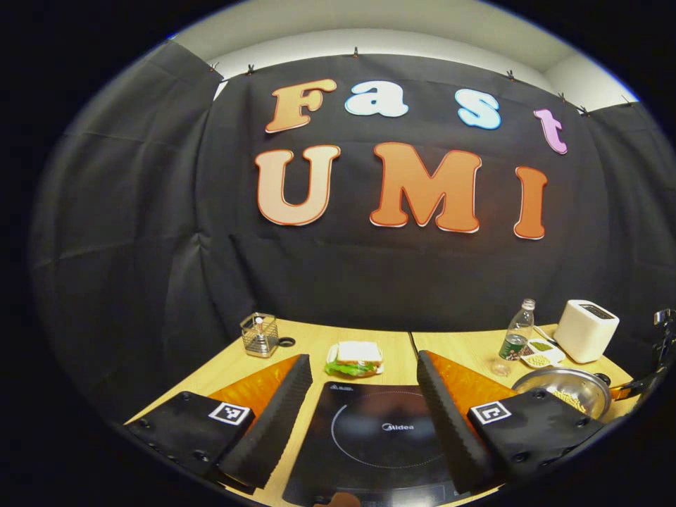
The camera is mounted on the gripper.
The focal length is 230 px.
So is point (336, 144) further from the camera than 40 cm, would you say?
Yep.
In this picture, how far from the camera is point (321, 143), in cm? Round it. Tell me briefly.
The camera sees point (321, 143) at a depth of 67 cm.
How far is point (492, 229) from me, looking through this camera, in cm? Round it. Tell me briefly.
The depth of point (492, 229) is 60 cm.
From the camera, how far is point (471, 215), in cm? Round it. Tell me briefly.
In this image, the depth of point (471, 215) is roughly 61 cm.
